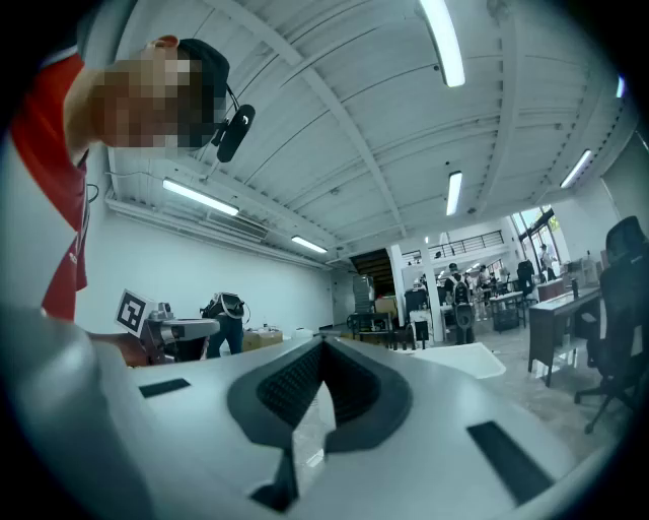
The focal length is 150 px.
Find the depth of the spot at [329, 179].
Its depth is about 2.14 m.
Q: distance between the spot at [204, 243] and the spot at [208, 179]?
About 1.98 m.
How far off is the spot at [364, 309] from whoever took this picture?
Estimated at 4.41 m.
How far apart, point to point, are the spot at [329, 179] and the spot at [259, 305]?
That's roughly 3.35 m.
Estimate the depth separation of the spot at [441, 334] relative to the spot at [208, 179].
Approximately 1.38 m.
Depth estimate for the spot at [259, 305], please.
I'd say 3.69 m.
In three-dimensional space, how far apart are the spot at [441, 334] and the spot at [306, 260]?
Around 4.19 m, point to point.
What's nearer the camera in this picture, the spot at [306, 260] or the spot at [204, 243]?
Should be the spot at [204, 243].
